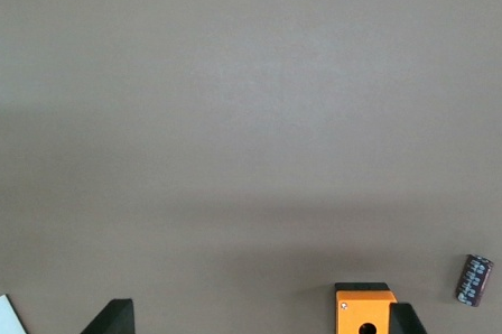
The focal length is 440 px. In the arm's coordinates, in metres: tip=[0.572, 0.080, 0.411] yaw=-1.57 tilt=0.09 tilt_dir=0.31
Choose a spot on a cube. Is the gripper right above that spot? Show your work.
Cube: pixel (363, 326)
Where the gripper would land: (292, 190)
Gap right in the picture ≈ 0.087 m
Gap up in the picture ≈ -0.165 m
Picture right, in the arm's axes = (cos(yaw), sin(yaw)) = (cos(-1.57), sin(-1.57)) = (0.001, -1.000)
Picture up, in the arm's axes = (-sin(yaw), cos(yaw)) = (1.000, 0.001)
Move = gap right × picture right + gap up × picture up = 0.087 × (0.001, -1.000) + (-0.165) × (1.000, 0.001) = (-0.165, -0.087) m
Target = tip + move = (0.572, 0.080) + (-0.165, -0.087) = (0.407, -0.007) m
Length of the move = √((-0.165)² + (-0.087)²) = 0.187 m
Lined up (within 0.02 m)? 0.187 ≥ 0.02, so no
